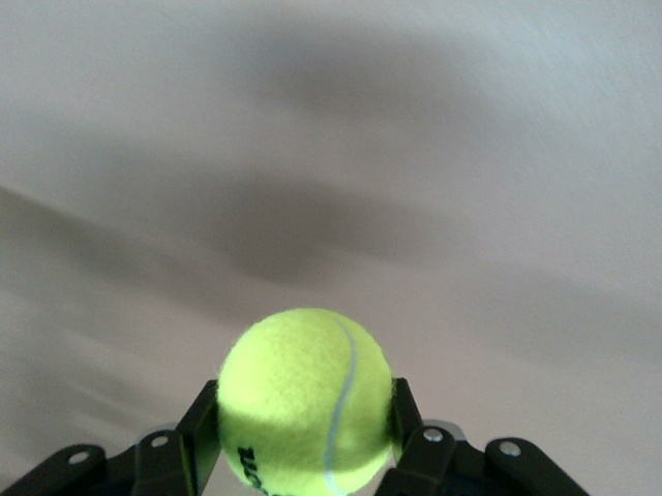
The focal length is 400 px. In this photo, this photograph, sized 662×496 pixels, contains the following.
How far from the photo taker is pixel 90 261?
34.2 centimetres

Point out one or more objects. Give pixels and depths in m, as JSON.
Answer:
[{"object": "ball", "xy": [307, 401], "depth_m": 0.118}]

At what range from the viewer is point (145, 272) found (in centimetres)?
33.1

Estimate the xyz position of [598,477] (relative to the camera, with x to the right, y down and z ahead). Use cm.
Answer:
(20.6, 17.7, 30.8)

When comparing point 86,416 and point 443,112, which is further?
point 86,416

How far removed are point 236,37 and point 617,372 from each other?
326 millimetres

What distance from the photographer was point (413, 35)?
8.40 inches

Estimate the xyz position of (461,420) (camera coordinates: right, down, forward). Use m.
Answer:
(0.102, 0.136, 0.316)

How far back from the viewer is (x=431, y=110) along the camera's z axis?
0.23 m

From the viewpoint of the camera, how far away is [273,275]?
0.30 metres

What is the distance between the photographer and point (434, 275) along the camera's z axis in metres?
0.27

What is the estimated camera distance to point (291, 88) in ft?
0.79

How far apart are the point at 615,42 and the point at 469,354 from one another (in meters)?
0.21

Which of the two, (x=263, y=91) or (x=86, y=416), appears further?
(x=86, y=416)

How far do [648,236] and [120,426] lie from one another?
50.7 centimetres

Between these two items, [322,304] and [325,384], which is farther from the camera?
[322,304]

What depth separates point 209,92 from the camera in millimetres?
254

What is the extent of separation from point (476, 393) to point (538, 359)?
54 mm
